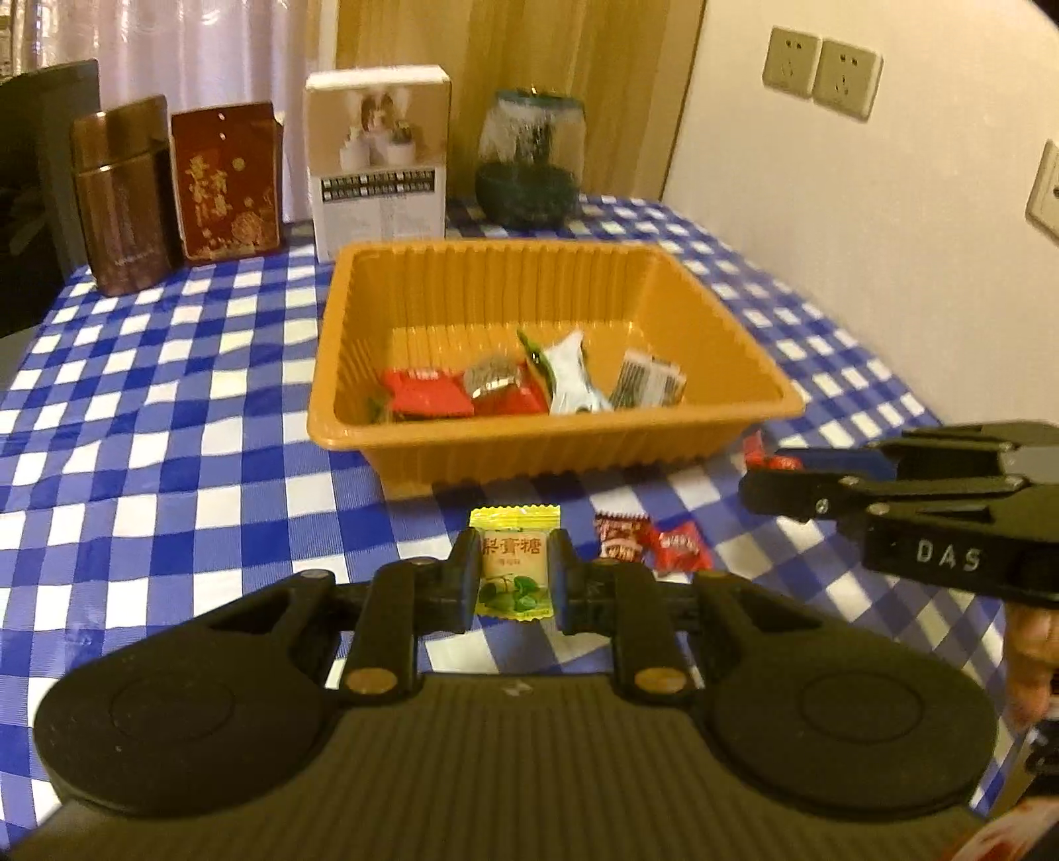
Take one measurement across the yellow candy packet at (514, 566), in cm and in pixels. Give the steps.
Real span ≈ 3.5 cm
Endpoints: (514, 506), (514, 619)
Span in the image = 619 - 506 = 113 px
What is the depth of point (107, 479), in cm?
22.5
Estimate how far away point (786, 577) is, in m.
0.242
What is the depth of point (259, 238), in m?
0.432
